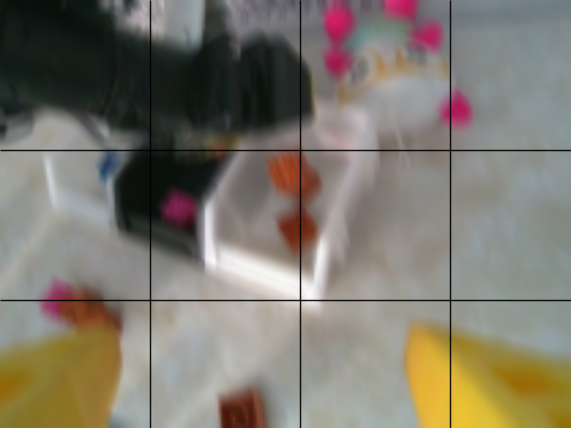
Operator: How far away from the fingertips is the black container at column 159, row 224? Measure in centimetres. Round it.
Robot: 32 centimeters
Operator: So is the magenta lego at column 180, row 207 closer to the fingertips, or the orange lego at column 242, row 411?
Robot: the orange lego
